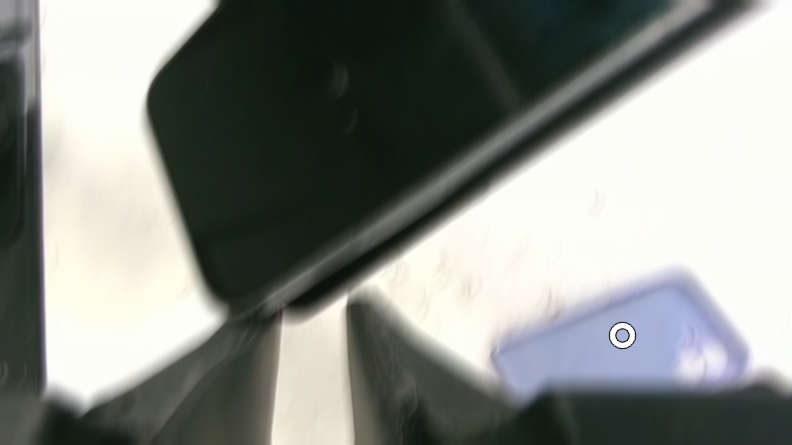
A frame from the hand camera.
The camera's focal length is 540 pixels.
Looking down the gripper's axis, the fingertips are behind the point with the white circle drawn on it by 3.7 inches.
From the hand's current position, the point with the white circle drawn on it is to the right.
